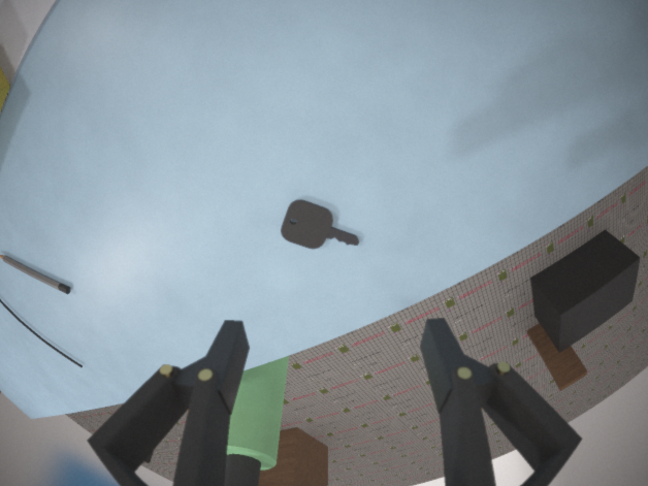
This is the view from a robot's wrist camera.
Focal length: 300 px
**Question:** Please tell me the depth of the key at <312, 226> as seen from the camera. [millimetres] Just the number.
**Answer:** 179

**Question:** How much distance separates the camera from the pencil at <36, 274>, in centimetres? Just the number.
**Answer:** 20.3

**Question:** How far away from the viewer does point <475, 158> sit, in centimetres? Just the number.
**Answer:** 15.9

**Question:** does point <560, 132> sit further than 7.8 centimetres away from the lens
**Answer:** Yes.

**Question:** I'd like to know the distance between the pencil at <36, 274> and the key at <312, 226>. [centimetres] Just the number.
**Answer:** 28.2

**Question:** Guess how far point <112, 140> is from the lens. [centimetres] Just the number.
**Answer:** 15.4

